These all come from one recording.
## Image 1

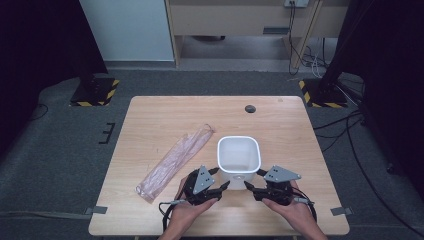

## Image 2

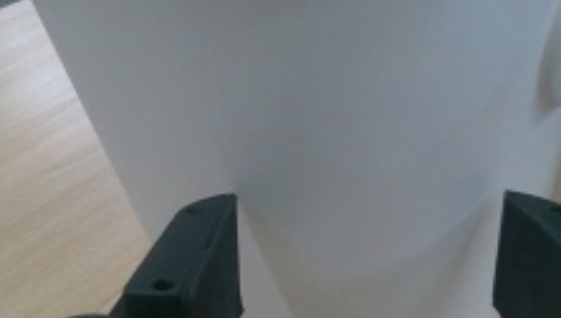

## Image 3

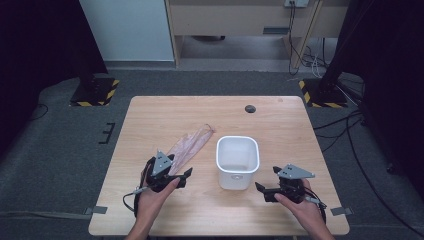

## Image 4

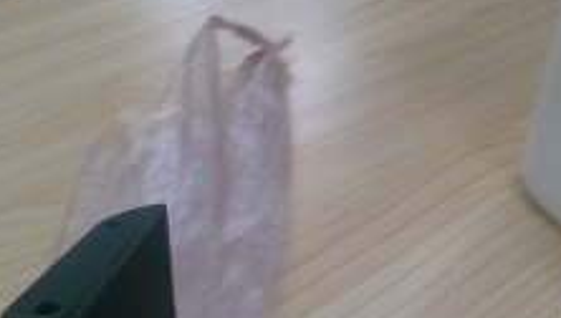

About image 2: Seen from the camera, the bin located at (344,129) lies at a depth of 9.6cm.
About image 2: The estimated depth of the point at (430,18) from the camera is 8.5cm.
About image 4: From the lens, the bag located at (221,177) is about 25.9cm away.
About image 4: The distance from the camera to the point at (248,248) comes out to 22.7cm.
